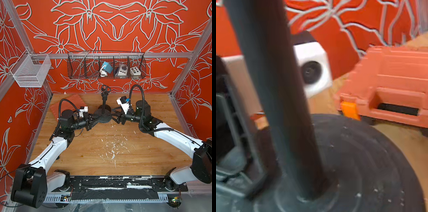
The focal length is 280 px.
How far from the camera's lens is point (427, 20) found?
2.460 ft

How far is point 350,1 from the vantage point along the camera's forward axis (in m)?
0.678

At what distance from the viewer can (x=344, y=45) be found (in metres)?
0.726

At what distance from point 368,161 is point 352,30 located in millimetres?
616

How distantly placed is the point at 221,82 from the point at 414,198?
0.420ft

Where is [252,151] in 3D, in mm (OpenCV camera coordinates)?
(-33, 21, 143)

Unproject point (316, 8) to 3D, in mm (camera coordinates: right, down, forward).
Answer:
(-9, -215, 660)

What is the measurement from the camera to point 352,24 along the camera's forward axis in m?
0.707

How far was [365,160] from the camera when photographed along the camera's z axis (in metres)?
0.137

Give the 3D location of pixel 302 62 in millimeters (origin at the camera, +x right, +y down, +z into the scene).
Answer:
(-13, -30, 209)

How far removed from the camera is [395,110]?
502 mm

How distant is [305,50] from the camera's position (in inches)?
8.47

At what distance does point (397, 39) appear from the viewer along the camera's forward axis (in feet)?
2.526

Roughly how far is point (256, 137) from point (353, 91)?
1.312 ft

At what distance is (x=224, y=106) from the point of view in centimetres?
16.6
